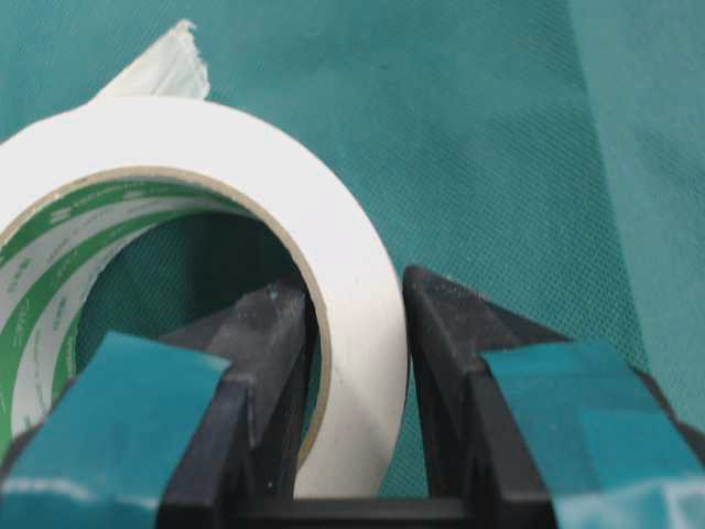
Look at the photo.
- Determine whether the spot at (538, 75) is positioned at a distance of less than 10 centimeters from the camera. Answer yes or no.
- no
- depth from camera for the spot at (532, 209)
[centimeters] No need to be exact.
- 18 centimeters
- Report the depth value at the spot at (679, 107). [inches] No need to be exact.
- 7 inches
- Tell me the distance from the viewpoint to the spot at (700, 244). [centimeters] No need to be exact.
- 17 centimeters
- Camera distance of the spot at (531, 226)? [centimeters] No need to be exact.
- 18 centimeters
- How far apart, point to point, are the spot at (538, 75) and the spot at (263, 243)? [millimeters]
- 83 millimeters
